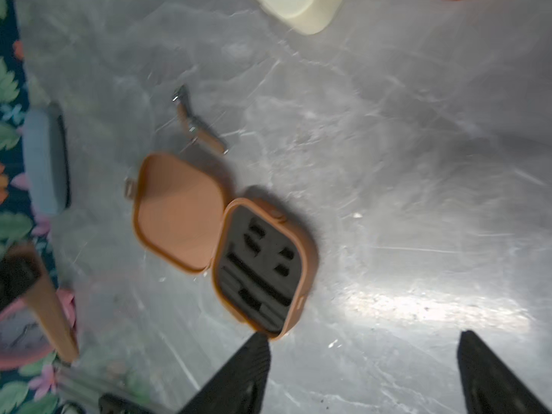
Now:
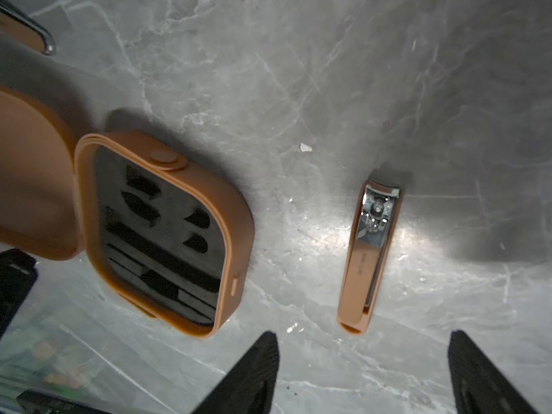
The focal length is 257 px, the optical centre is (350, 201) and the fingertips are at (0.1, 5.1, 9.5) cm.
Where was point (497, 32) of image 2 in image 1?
[463, 164]
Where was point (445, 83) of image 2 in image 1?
[437, 186]
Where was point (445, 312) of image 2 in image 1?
[443, 336]
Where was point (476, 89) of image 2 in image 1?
[454, 191]
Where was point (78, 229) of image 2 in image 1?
[211, 255]
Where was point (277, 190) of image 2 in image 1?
[337, 239]
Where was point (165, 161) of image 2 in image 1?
[276, 216]
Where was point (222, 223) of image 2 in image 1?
[303, 255]
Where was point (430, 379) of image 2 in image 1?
[433, 397]
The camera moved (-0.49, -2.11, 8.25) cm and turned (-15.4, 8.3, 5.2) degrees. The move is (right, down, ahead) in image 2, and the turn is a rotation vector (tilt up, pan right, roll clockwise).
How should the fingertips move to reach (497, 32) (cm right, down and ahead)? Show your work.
Match in image 1: (463, 164)
Lens distortion: small
Without the rotation = (463, 164) rotated by (15.4, -8.3, -5.2) degrees = (421, 84)
Parallax in x = 421 - 497 = -76 px
Pixels from centre = 421 - 350 = 71 px
Depth = (focal length * move right - pixels from centre * move ahead) / parallax = (257 * (-0.49) - 71 * 8.25) / (-76) = (-125.93 - 585.75) / (-76) = -711.68 / (-76) = 9.4 cm
Right of the camera ~ 5.3 cm
Down from the camera ~ -5.7 cm
From the fingertips = (right, down, depth) - fingertips = (5.3, -5.7, 9.4) - (0.1, 5.1, 9.5) = (5.2, -10.8, -0.1) cm
Between the fingers? no
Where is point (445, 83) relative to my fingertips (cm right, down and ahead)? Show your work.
Match in image 1: (437, 186)
Lens distortion: small
Without the rotation = (437, 186) rotated by (15.4, -8.3, -5.2) degrees = (396, 109)
Parallax in x = 396 - 445 = -49 px
Pixels from centre = 396 - 350 = 46 px
Depth = (focal length * move right - pixels from centre * move ahead) / parallax = (257 * (-0.49) - 46 * 8.25) / (-49) = (-125.93 - 379.5) / (-49) = -505.43 / (-49) = 10.3 cm
Right of the camera ~ 3.8 cm
Down from the camera ~ -4.4 cm
From the fingertips = (right, down, depth) - fingertips = (3.8, -4.4, 10.3) - (0.1, 5.1, 9.5) = (3.7, -9.5, 0.8) cm
Between the fingers? no
